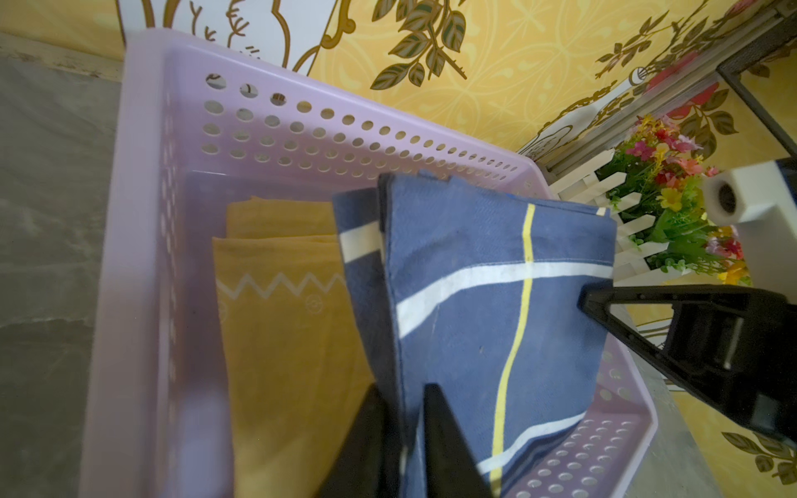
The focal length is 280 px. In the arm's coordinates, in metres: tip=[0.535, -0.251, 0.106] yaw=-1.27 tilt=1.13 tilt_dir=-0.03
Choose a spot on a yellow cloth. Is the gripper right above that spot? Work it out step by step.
Yellow cloth: at (297, 367)
Going straight down, the gripper lands at: (319, 409)
Gap right in the picture ≈ -0.016 m
Gap up in the picture ≈ 0.017 m
Picture right, in the arm's axes = (cos(yaw), sin(yaw)) = (cos(-1.27), sin(-1.27)) = (0.296, -0.955)
Picture up, in the arm's axes = (-sin(yaw), cos(yaw)) = (0.955, 0.296)
Move = gap right × picture right + gap up × picture up = -0.016 × (0.296, -0.955) + 0.017 × (0.955, 0.296) = (0.011, 0.020) m
Target = tip + move = (0.535, -0.251) + (0.011, 0.020) = (0.546, -0.231) m
Distance to move = √(0.011² + 0.020²) = 0.023 m
Lined up (within 0.02 m)? 0.023 ≥ 0.02, so no
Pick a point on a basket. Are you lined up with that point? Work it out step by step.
Basket: at (231, 128)
Going straight down, the gripper lands at: (319, 409)
Gap right in the picture ≈ -0.083 m
Gap up in the picture ≈ 0.131 m
Picture right, in the arm's axes = (cos(yaw), sin(yaw)) = (cos(-1.27), sin(-1.27)) = (0.296, -0.955)
Picture up, in the arm's axes = (-sin(yaw), cos(yaw)) = (0.955, 0.296)
Move = gap right × picture right + gap up × picture up = -0.083 × (0.296, -0.955) + 0.131 × (0.955, 0.296) = (0.101, 0.118) m
Target = tip + move = (0.535, -0.251) + (0.101, 0.118) = (0.636, -0.133) m
Distance to move = √(0.101² + 0.118²) = 0.155 m
Lined up (within 0.02 m)? 0.155 ≥ 0.02, so no
